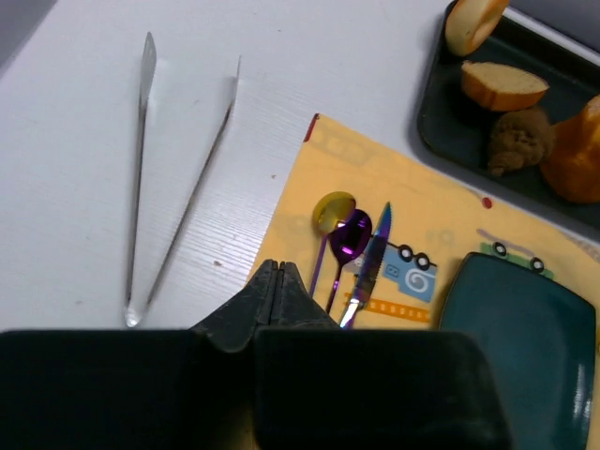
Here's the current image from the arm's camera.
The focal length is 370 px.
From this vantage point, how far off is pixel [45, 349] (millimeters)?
33
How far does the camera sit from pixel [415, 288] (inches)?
15.0
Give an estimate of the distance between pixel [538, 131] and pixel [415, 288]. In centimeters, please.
22.9
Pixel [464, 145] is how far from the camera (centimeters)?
44.2
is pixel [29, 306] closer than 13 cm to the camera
no
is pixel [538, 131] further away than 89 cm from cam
no
